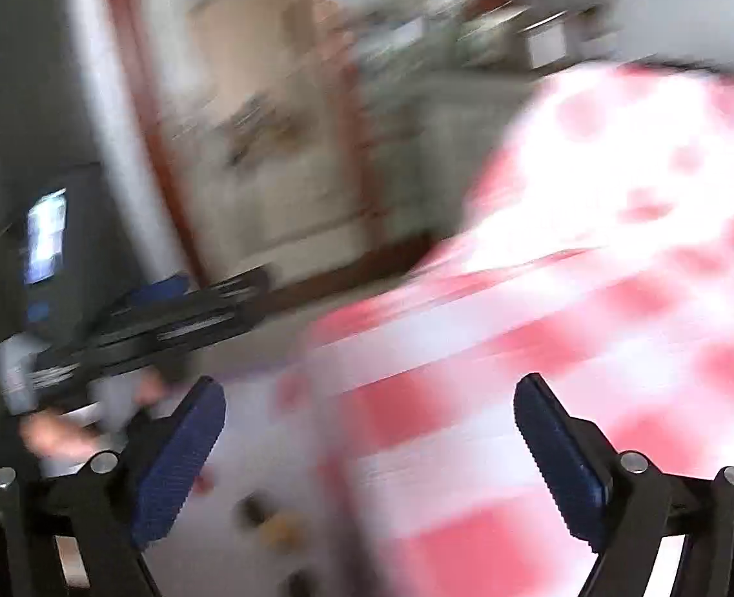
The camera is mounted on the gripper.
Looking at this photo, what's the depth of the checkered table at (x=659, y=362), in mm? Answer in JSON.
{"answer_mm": 199}
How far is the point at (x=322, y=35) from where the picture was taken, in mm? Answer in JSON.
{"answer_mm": 1282}
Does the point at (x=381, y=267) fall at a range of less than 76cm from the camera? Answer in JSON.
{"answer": false}
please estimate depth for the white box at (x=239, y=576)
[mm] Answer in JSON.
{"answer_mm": 354}
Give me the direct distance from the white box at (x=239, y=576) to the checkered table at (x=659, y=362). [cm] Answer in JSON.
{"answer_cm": 45.2}
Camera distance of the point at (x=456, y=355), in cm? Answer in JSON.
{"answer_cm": 30.1}
